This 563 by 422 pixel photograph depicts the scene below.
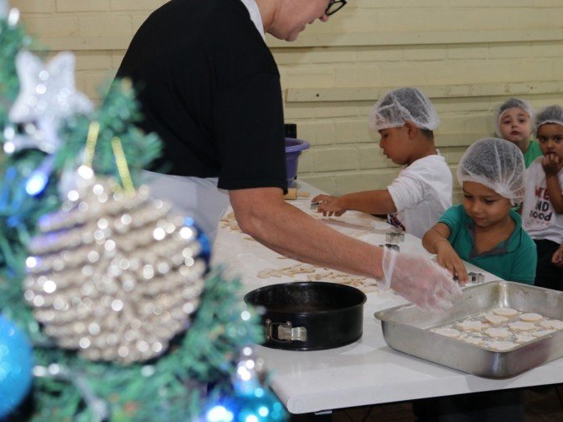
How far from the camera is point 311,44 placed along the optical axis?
4.32 metres

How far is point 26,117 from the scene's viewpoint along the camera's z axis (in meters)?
0.57

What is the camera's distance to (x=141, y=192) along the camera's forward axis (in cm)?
57

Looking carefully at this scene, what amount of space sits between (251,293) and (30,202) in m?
1.31

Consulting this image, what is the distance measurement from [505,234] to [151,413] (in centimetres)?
222

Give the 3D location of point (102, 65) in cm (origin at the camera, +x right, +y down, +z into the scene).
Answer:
(-98, -79, 404)

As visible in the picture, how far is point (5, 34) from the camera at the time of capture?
22.4 inches

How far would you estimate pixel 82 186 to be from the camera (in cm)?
56

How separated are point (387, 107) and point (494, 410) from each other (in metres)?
1.72

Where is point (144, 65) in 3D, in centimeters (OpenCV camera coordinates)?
(-30, -32, 164)

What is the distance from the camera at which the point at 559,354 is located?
169 cm

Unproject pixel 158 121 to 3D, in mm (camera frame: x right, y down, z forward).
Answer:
(-275, -201, 1651)

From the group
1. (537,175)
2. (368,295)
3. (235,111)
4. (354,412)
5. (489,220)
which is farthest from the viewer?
(537,175)

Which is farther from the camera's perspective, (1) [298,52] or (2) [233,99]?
(1) [298,52]

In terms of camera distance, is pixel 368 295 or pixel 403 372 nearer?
pixel 403 372

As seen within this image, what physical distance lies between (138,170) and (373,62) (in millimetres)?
4004

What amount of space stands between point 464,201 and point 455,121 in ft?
6.50

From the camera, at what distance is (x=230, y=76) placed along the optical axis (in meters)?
1.54

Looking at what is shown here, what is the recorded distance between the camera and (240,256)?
2.64 metres

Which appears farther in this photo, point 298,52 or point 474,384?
point 298,52

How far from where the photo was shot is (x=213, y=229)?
1.95 metres

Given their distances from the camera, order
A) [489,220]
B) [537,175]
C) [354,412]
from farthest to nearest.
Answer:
[537,175] → [354,412] → [489,220]

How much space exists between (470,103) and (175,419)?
171 inches
